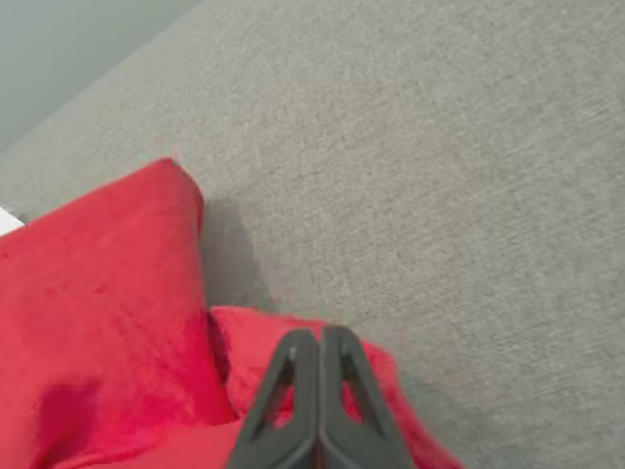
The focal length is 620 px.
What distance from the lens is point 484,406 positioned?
0.19 m

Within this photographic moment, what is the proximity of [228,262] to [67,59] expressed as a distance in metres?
0.58

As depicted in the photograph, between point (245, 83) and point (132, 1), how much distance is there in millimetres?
452

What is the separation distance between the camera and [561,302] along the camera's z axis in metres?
0.19

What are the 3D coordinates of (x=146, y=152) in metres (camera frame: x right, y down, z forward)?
(-0.091, -0.044, 0.343)

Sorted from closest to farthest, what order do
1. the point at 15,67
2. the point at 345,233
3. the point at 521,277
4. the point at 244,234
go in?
the point at 521,277
the point at 345,233
the point at 244,234
the point at 15,67

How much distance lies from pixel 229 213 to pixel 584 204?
0.15 m

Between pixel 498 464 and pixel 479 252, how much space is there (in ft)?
0.23

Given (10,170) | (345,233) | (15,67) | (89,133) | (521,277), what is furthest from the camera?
(15,67)

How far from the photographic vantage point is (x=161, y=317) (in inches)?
7.63

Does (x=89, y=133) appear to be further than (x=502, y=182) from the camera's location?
Yes

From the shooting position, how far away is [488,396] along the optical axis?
18.8cm

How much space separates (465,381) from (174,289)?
0.320 feet

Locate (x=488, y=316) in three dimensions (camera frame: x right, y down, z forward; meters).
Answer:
(0.056, 0.026, 0.199)

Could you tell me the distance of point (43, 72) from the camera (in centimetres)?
75.2

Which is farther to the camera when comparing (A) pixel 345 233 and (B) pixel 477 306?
(A) pixel 345 233

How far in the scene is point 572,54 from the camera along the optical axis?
227 millimetres

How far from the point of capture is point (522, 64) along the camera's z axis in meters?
0.24

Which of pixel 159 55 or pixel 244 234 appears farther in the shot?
pixel 159 55

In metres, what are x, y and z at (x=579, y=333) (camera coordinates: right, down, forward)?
(0.079, 0.030, 0.183)

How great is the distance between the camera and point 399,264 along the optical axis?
8.81 inches

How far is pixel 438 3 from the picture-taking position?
275 millimetres

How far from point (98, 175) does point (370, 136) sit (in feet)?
0.59
